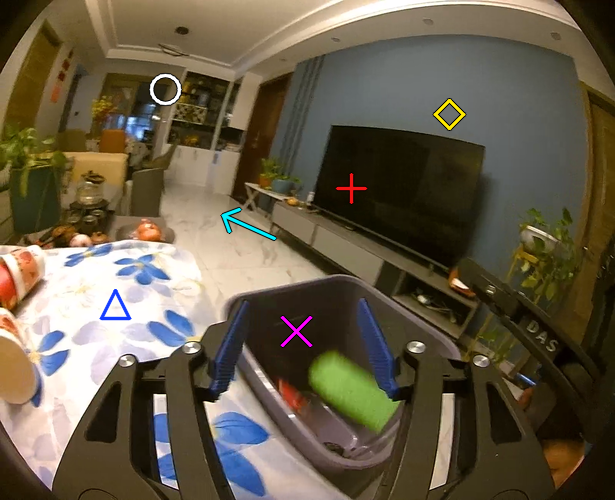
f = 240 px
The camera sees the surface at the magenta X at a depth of 0.33 meters.
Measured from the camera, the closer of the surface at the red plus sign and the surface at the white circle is the surface at the red plus sign.
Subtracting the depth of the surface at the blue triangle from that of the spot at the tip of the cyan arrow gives 2.61 meters.
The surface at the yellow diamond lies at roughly 1.30 meters from the camera.
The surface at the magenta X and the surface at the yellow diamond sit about 1.83 meters from each other.
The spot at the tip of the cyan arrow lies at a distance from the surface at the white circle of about 3.16 meters.
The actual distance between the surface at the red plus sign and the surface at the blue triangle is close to 1.90 meters.
